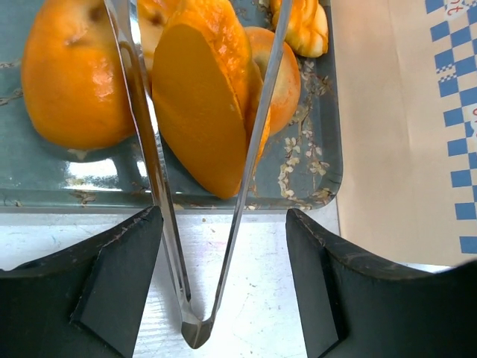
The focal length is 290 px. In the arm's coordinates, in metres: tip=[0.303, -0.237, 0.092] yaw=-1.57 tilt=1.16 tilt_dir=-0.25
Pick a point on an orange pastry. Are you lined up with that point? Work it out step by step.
Orange pastry: pixel (307, 31)
Going straight down, the gripper lands at: (173, 223)
Error right in the image ~ 0.105 m
Error up in the image ~ 0.177 m
Image right, in the arm's axes = (cos(yaw), sin(yaw)) = (cos(-1.57), sin(-1.57)) = (0.001, -1.000)
Image up, in the arm's axes = (-sin(yaw), cos(yaw)) = (1.000, 0.001)
Move = error right * image right + error up * image up = 0.105 * (0.001, -1.000) + 0.177 * (1.000, 0.001) = (0.177, -0.105) m
Goal = tip + move = (0.303, -0.237) + (0.177, -0.105) = (0.480, -0.342) m
Length of the move = sqrt(0.177**2 + (-0.105)**2) = 0.206 m
Lined up (within 0.02 m)? 0.206 >= 0.02, so no
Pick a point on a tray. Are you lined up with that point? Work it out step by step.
Tray: pixel (43, 174)
Going straight down, the gripper lands at: (173, 223)
Error right in the image ~ -0.085 m
Error up in the image ~ 0.026 m
Image right, in the arm's axes = (cos(yaw), sin(yaw)) = (cos(-1.57), sin(-1.57)) = (0.001, -1.000)
Image up, in the arm's axes = (-sin(yaw), cos(yaw)) = (1.000, 0.001)
Move = error right * image right + error up * image up = -0.085 * (0.001, -1.000) + 0.026 * (1.000, 0.001) = (0.026, 0.085) m
Goal = tip + move = (0.303, -0.237) + (0.026, 0.085) = (0.329, -0.152) m
Length of the move = sqrt(0.026**2 + 0.085**2) = 0.089 m
Lined up (within 0.02 m)? 0.089 >= 0.02, so no
